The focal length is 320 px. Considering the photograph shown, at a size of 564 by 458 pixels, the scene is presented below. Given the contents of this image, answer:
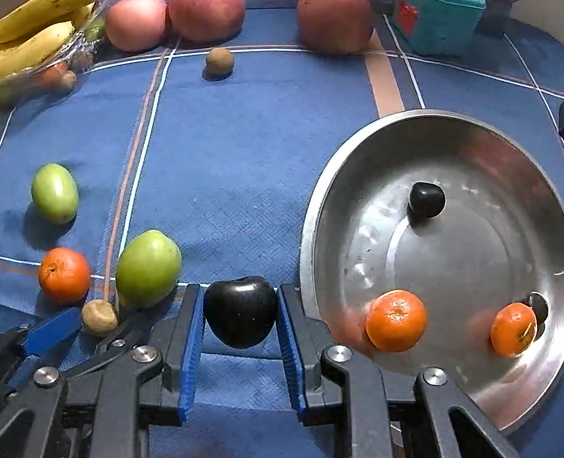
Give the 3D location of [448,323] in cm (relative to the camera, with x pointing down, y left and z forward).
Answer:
(6.4, -11.4, 19.2)

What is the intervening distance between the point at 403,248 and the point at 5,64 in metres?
0.41

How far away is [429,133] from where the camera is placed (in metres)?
0.22

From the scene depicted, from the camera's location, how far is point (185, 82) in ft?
0.85

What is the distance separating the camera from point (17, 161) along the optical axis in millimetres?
236

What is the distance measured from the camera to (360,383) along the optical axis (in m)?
0.07

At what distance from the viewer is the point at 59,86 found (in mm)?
253

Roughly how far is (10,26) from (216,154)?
0.957ft

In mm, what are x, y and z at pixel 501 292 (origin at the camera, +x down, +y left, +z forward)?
(49, -166, 198)

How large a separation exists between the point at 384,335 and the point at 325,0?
0.26m

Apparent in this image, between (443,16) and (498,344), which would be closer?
(498,344)

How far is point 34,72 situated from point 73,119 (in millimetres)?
69

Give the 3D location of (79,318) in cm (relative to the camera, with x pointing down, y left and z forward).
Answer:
(6.4, 13.6, 18.2)

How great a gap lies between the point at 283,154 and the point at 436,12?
0.21 metres

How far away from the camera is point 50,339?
15.0 cm

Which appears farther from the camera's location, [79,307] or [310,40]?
[310,40]

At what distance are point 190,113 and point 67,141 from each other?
4.82 inches

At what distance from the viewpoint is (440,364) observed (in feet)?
0.60

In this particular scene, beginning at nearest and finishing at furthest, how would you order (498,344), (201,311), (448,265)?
(201,311), (498,344), (448,265)

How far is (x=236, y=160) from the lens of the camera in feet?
0.76

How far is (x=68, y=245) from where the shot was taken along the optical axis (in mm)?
207

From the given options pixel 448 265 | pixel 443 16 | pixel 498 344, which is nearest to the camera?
pixel 498 344

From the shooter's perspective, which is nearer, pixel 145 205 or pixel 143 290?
pixel 143 290
